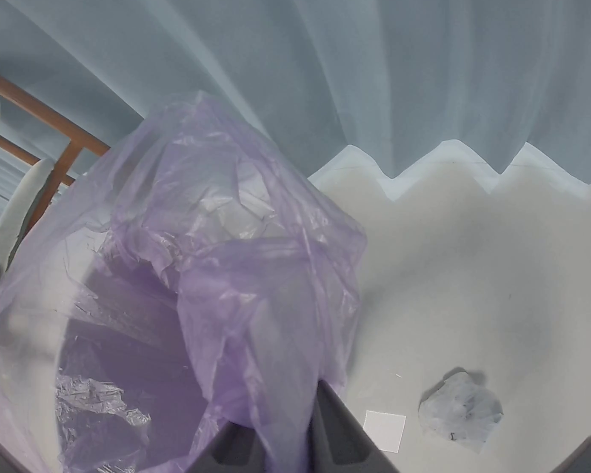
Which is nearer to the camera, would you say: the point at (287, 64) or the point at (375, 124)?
The point at (287, 64).
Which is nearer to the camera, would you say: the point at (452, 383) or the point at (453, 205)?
The point at (452, 383).
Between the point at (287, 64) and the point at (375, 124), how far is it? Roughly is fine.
16 centimetres.
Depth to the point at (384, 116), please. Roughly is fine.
30 centimetres.
